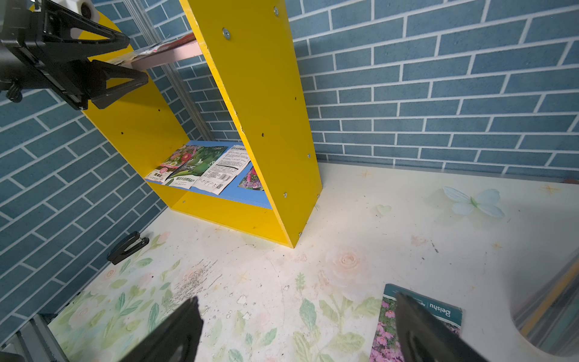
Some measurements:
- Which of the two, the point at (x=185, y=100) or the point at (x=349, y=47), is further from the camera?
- The point at (x=185, y=100).
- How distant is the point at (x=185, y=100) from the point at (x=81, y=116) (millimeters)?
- About 322 mm.
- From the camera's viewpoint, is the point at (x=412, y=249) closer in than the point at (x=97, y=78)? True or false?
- False.
